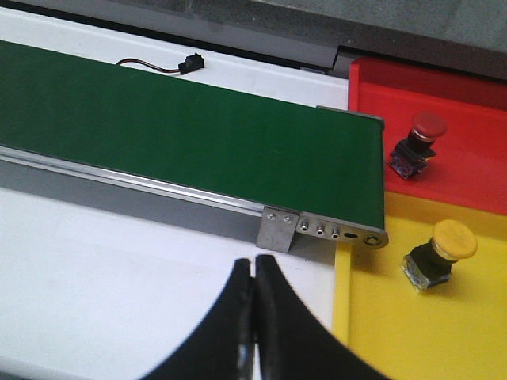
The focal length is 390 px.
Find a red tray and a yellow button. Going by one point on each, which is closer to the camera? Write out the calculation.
Red tray: at (465, 174), depth: about 48.6 cm
Yellow button: at (455, 241), depth: about 33.7 cm
Depths: 33.7 < 48.6
Closer to the camera: yellow button
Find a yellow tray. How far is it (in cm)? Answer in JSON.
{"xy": [444, 332], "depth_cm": 35.7}
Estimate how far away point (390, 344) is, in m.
0.345
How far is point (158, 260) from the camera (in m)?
0.381
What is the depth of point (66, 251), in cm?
37.8
